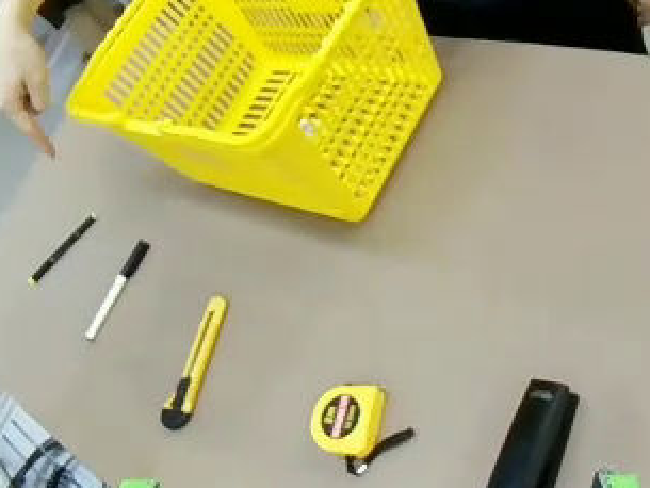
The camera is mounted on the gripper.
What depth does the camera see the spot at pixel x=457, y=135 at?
750mm.
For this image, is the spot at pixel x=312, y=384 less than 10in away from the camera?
No.
